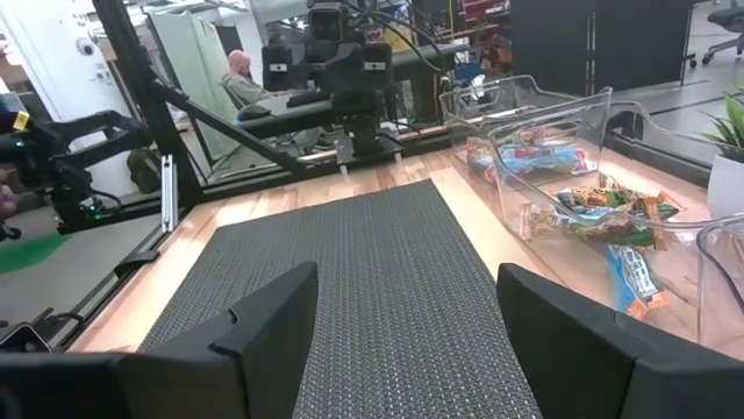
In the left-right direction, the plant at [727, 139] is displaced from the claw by 29 cm to the right.
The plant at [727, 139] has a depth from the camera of 32 cm.
